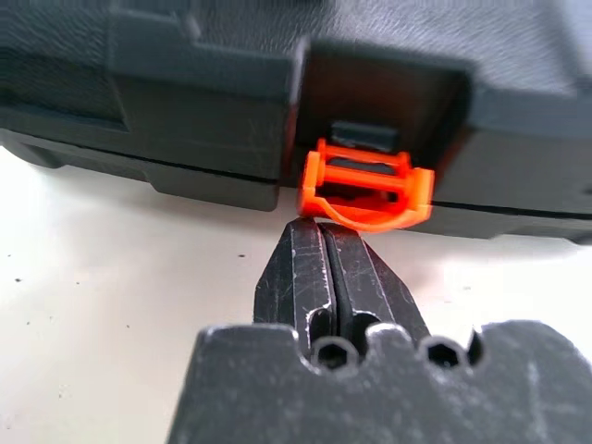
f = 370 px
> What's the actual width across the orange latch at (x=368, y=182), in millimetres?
19 millimetres
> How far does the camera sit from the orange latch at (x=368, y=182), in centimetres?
8.2 centimetres
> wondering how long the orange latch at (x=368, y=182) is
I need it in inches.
1.1 inches
